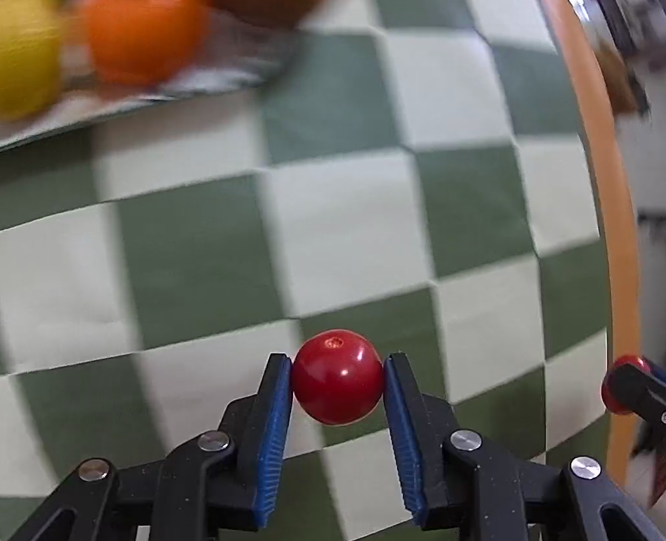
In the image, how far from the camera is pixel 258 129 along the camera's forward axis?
204 millimetres

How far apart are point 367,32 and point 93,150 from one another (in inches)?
6.89

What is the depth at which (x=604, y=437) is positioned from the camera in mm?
290

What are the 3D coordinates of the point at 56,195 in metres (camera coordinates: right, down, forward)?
(-0.149, -0.039, 0.176)

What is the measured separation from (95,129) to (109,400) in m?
0.148

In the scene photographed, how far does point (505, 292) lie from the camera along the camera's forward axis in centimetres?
24.8

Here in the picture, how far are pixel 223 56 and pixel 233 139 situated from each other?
46 millimetres

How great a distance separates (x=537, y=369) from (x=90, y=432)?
0.970 feet

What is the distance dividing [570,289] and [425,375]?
0.134m

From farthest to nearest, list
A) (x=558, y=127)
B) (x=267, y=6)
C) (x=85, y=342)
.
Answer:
(x=558, y=127), (x=85, y=342), (x=267, y=6)

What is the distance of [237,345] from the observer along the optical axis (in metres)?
0.206

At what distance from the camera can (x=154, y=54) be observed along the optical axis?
0.140 metres

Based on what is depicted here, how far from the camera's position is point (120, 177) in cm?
18.6

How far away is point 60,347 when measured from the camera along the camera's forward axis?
18.0cm

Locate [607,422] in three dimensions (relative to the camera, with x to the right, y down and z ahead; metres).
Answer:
(0.252, 0.142, 0.289)

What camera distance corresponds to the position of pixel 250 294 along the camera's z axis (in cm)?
20.7

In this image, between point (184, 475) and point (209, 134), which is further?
point (209, 134)

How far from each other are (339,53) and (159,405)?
0.225m

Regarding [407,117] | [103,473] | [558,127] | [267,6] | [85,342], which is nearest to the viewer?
[103,473]

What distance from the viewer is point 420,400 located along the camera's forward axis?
0.096 meters

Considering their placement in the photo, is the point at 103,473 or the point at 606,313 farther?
the point at 606,313

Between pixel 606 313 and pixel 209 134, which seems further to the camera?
pixel 606 313

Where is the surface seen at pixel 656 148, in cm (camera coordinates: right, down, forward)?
(145.6, -53.7, 130.9)
